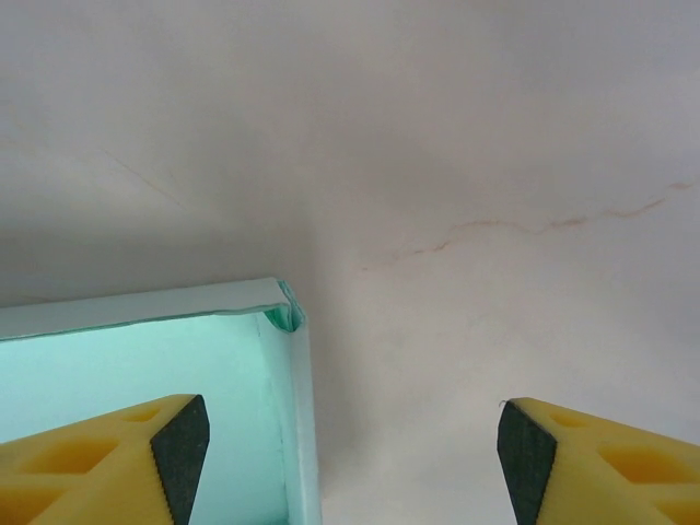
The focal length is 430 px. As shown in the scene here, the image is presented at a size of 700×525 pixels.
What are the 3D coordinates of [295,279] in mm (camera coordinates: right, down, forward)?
(-18, 6, 149)

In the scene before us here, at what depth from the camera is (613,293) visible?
19.5 cm

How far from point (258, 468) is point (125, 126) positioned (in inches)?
4.98

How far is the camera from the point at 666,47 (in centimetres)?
17.4

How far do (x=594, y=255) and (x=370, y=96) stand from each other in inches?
4.78

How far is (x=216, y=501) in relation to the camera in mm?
158

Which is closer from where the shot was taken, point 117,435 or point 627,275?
point 117,435

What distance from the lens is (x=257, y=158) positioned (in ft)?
0.448

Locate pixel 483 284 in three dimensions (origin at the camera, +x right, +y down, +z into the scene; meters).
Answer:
(0.055, 0.009, 0.173)

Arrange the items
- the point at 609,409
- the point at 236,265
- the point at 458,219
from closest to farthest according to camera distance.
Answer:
the point at 236,265 < the point at 458,219 < the point at 609,409

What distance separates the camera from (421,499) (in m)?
0.188

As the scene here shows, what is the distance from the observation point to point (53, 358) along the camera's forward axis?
13.0 centimetres

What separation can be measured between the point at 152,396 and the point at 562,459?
0.126 m

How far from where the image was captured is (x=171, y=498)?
0.254ft

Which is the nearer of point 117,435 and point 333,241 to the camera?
point 117,435

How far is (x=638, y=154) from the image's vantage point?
182mm

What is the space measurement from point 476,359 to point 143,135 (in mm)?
149
